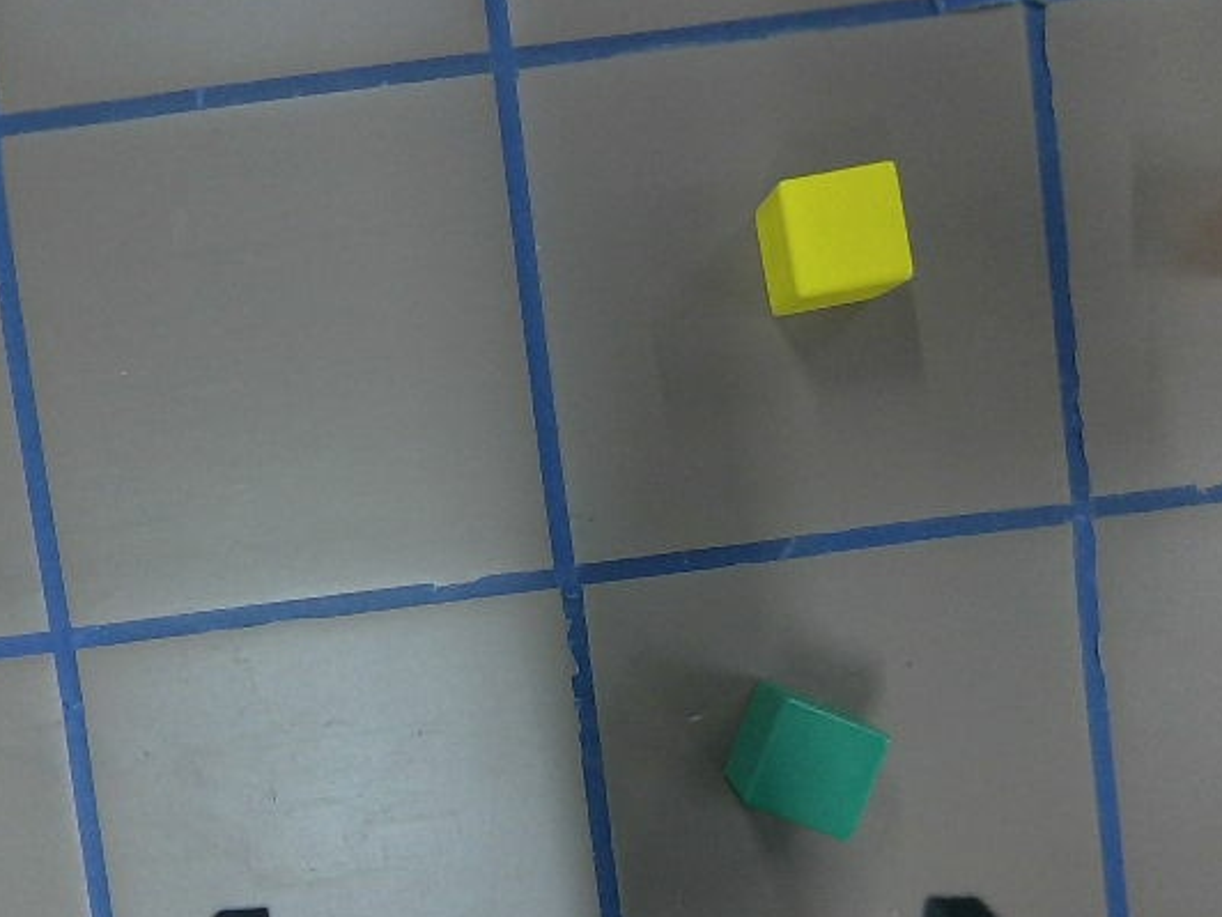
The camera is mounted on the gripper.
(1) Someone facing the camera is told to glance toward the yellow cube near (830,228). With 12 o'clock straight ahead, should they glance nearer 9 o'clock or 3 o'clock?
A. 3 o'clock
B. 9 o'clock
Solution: B
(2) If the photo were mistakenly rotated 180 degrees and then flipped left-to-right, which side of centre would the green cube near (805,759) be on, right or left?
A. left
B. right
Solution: B
